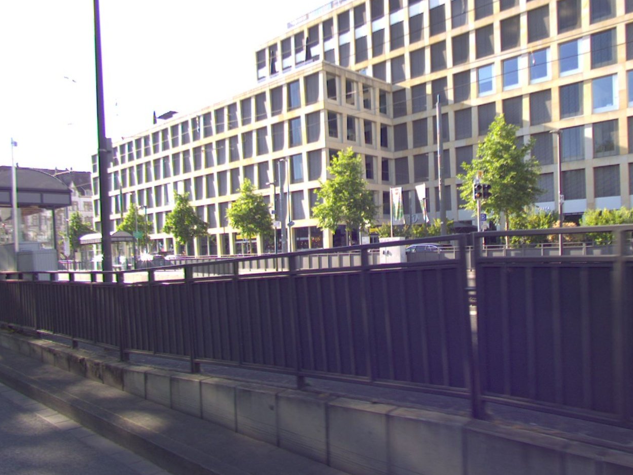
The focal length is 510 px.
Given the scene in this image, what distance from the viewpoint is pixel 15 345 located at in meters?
7.93

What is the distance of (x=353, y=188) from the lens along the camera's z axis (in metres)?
40.2

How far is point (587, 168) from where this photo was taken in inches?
1659

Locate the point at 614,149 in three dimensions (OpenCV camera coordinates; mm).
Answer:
(25107, -7248, 40876)

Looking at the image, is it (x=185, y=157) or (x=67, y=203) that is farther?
(x=185, y=157)

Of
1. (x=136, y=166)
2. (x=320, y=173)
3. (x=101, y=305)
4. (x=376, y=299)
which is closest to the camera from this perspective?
(x=101, y=305)

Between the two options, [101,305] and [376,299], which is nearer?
[101,305]

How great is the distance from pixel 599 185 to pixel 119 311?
44993 millimetres

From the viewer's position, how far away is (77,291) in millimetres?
6492

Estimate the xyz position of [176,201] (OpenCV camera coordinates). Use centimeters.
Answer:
(-1526, -382, 5804)

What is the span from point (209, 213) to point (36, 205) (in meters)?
55.3

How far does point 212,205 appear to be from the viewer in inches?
2560

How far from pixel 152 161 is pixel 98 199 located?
241 feet

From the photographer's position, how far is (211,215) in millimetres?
65568

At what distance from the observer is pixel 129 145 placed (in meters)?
81.8

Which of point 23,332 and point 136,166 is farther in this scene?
point 136,166

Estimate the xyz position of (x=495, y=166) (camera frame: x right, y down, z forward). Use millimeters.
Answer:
(10228, -3935, 28298)

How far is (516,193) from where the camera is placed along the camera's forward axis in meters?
28.5

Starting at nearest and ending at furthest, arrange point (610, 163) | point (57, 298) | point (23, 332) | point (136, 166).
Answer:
1. point (57, 298)
2. point (23, 332)
3. point (610, 163)
4. point (136, 166)

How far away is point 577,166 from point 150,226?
50954mm

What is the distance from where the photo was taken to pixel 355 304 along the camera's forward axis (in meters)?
13.7

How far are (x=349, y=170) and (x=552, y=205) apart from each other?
64.5 feet

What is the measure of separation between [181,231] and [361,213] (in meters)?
26.8
